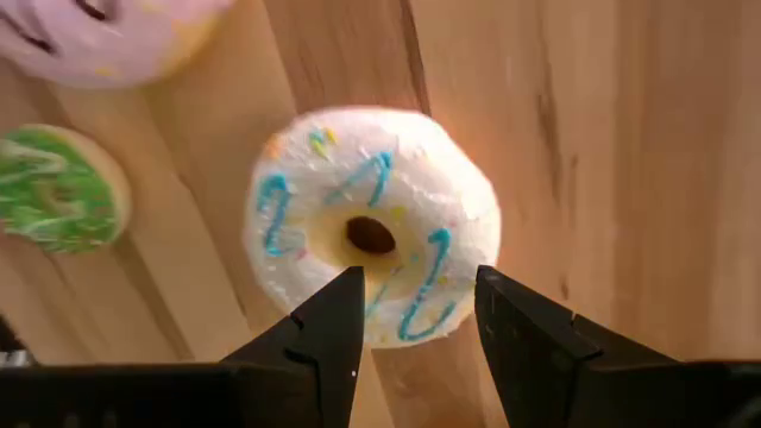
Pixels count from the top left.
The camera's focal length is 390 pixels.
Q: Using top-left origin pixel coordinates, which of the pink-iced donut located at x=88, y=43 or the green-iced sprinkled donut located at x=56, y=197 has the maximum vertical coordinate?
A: The green-iced sprinkled donut.
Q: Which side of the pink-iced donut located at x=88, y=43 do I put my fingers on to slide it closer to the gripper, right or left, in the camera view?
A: Left.
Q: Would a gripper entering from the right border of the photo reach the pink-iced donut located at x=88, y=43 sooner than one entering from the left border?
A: No.
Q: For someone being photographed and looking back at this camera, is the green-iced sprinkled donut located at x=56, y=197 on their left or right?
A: Right.
